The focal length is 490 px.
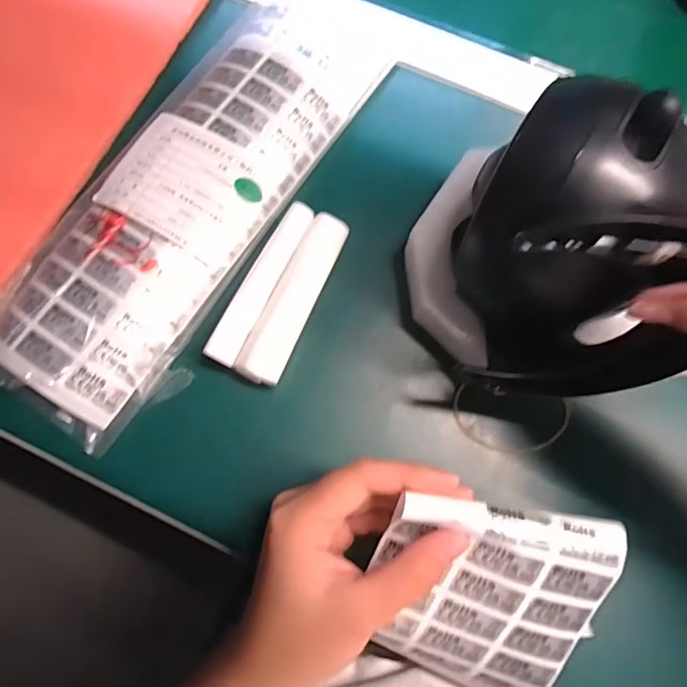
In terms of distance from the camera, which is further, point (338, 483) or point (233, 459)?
point (233, 459)

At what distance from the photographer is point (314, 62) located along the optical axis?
1.058 ft

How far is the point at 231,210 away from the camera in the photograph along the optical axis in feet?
0.98

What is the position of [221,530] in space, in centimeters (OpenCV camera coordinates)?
(-6.9, 10.5, 27.6)

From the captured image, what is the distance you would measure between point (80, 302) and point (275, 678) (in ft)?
0.71

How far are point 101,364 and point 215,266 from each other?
0.09 metres

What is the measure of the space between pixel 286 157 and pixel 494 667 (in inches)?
12.22

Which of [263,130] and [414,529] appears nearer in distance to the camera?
[414,529]

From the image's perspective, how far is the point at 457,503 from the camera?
0.696 ft

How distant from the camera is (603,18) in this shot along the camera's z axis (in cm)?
74.3

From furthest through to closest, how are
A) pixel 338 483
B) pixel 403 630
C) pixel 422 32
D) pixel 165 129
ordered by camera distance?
pixel 422 32, pixel 165 129, pixel 403 630, pixel 338 483

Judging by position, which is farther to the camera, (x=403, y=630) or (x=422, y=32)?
(x=422, y=32)

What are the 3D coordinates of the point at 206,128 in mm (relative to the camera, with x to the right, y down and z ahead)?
(-88, -138, 304)

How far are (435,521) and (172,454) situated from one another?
158 millimetres

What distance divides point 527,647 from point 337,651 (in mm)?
90

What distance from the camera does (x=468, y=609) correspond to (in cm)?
23.0

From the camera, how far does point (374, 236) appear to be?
31.3 centimetres

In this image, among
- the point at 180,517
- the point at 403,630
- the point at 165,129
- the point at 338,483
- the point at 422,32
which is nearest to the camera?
the point at 338,483

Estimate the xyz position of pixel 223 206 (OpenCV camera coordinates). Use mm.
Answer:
(-74, -85, 295)

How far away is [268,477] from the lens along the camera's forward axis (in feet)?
0.94

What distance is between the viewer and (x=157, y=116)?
0.32 m

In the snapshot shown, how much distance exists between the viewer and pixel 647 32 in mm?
714

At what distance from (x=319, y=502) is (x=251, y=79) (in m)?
0.27
